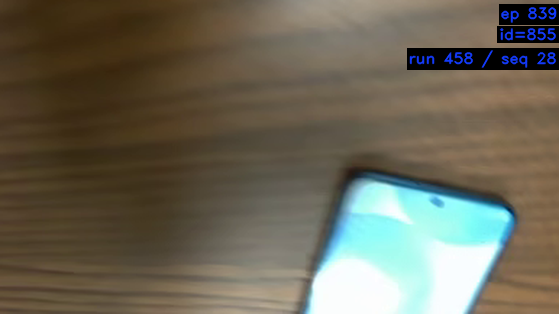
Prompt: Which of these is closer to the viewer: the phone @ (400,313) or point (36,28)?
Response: point (36,28)

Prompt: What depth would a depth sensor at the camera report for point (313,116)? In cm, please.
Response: ~17.6 centimetres

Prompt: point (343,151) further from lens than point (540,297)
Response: no

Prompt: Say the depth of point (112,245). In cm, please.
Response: ~19.2 centimetres

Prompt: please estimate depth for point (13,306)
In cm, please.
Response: ~20.0 centimetres

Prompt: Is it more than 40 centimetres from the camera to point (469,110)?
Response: no

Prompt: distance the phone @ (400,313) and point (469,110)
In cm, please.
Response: ~9.4 centimetres

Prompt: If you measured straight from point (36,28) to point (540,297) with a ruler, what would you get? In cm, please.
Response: ~24.1 centimetres

